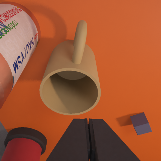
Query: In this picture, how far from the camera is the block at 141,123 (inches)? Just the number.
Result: 10.9
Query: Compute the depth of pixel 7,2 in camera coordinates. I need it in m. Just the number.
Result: 0.174
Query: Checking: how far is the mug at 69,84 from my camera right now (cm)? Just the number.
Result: 23.5
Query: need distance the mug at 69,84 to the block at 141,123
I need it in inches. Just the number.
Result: 5.8
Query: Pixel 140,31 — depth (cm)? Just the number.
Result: 20.5
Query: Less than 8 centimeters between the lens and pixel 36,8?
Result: no
